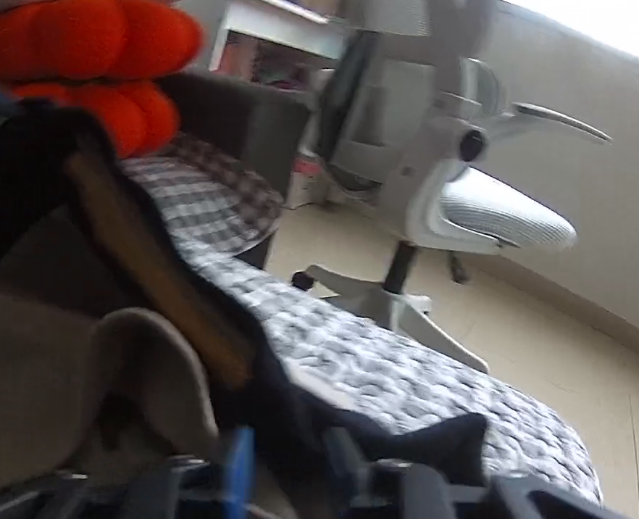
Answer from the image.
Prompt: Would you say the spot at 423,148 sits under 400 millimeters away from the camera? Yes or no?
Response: no

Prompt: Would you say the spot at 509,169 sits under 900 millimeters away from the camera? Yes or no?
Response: no

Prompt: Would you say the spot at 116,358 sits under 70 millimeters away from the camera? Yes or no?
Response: no

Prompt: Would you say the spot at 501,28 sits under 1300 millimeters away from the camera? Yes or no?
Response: no

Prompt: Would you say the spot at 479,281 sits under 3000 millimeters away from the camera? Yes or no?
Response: yes

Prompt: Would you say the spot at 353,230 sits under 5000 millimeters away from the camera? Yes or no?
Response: yes

